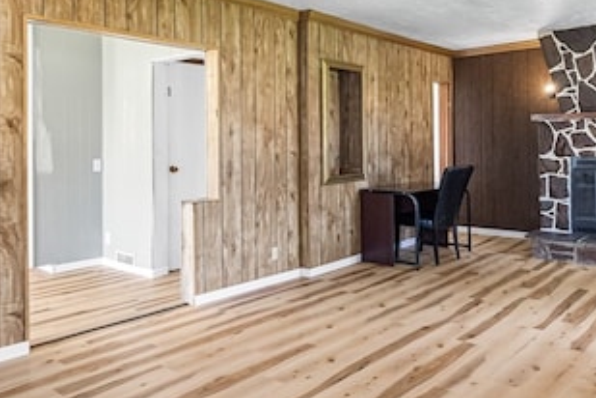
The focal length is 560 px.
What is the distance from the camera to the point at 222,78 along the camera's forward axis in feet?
14.9

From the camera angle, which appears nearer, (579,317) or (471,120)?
(579,317)

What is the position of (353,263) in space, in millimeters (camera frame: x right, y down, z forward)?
(581, 648, 5897)

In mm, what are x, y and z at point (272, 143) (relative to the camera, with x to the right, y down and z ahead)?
(-227, -515, 5043)

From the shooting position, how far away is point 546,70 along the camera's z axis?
6.96m

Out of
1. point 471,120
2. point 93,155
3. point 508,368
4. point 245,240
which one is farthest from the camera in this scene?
point 471,120

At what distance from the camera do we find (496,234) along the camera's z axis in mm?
7533

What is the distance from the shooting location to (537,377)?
3.10m

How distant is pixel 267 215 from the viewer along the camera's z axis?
5.04 meters

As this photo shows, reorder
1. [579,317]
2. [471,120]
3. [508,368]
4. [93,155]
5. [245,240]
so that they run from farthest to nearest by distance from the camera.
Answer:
[471,120], [93,155], [245,240], [579,317], [508,368]

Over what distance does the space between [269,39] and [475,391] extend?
334cm

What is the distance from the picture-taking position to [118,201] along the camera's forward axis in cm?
574

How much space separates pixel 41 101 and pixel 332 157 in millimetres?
2964

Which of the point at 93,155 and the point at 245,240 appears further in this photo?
the point at 93,155

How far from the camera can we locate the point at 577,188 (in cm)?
635

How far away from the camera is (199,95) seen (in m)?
5.56

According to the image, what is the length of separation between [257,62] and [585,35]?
3803 mm

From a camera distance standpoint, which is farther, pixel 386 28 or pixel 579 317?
pixel 386 28

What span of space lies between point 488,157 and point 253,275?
4.12 m

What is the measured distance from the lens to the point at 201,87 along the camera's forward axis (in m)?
5.57

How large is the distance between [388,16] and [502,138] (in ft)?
9.25

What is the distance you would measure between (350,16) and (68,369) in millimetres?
3989

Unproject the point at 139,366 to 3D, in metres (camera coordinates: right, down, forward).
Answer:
(-0.91, 0.94, 3.30)
